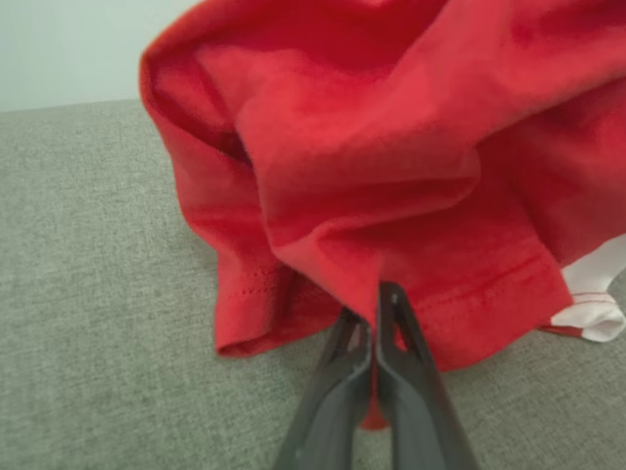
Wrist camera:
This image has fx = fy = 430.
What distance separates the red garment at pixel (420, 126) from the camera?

84 mm, roughly.

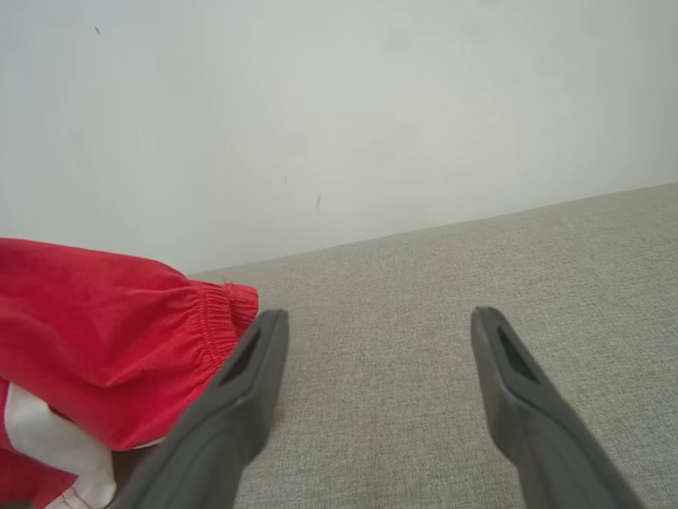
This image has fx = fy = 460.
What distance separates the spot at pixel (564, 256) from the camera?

311 mm, roughly.

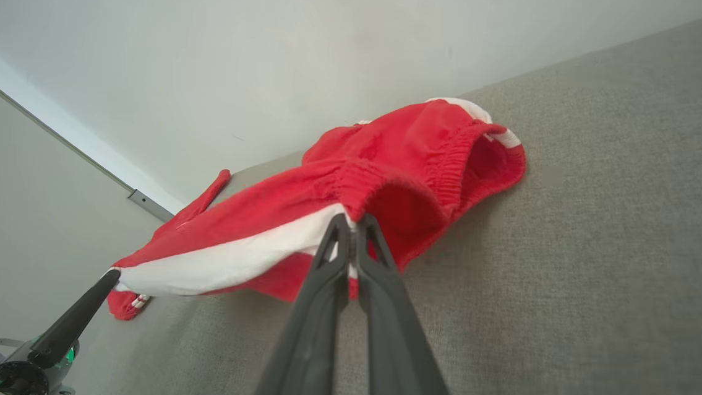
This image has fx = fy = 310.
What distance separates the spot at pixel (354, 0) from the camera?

451 mm, roughly.

